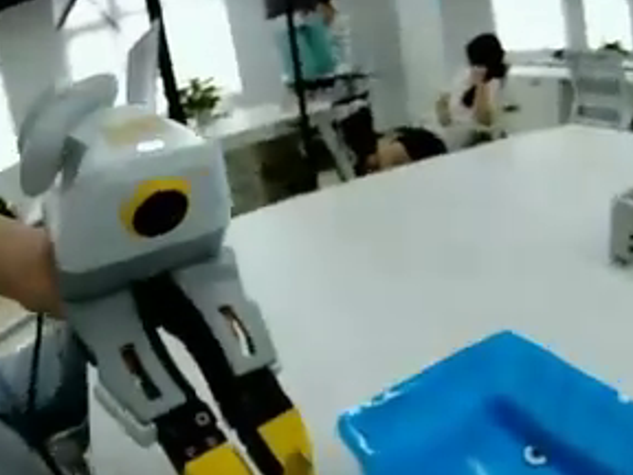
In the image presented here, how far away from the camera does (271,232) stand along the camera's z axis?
2.185ft

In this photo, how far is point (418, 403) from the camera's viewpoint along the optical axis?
9.33 inches

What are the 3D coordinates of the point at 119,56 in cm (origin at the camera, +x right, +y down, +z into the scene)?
(-173.4, -162.1, 362.8)

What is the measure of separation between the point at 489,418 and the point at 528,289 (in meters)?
0.175

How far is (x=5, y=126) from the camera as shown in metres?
3.320

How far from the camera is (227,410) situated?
0.185 metres

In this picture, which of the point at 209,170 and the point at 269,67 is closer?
the point at 209,170

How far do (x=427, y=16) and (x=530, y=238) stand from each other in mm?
3721

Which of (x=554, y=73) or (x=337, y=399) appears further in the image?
(x=554, y=73)

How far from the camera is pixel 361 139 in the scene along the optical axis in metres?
2.527

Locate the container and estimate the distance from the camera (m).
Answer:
[557,473], 0.204 m

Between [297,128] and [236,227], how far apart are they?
5.003 feet

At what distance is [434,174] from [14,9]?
13.606ft

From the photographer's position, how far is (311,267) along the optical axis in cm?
52.6

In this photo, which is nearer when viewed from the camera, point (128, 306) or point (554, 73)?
point (128, 306)

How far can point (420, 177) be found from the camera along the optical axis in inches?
31.34

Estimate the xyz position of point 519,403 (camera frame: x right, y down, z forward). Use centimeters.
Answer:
(12.2, 9.8, 24.7)

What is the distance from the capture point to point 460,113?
2148mm
